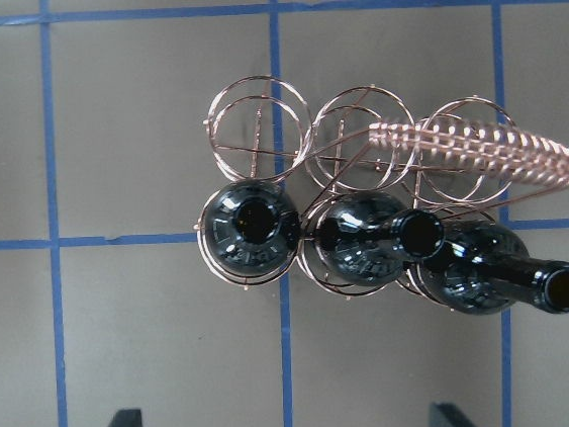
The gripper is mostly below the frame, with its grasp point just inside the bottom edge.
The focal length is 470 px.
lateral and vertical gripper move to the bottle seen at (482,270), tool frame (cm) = right 14.6, up 2.5
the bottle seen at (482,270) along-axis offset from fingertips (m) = 0.158
